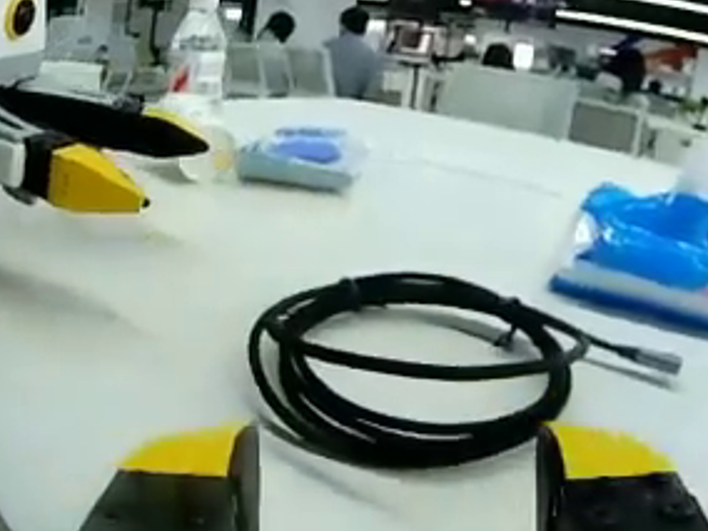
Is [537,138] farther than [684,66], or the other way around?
[684,66]

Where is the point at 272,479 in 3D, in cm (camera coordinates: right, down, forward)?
(-2.7, 7.0, 16.2)

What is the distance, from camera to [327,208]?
44.7 centimetres

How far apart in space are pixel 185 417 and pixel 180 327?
67 mm

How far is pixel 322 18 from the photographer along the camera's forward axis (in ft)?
16.746

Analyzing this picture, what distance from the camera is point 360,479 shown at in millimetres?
166

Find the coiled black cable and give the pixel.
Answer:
(410, 370)

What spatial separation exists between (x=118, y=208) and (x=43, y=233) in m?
0.133

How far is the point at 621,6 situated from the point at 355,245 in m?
5.670

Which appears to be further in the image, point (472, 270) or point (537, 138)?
point (537, 138)

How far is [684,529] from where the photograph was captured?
0.213 ft

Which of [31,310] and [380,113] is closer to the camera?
[31,310]

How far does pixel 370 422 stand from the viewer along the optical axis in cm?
17.9

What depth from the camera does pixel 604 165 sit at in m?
0.848

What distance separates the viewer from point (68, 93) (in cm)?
28.1

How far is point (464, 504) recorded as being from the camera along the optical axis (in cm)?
15.7

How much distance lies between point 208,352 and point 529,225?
325 mm

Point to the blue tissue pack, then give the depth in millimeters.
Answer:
(659, 255), 277 millimeters

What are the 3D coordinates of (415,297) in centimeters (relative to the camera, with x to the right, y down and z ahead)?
(3.2, 1.7, 27.3)
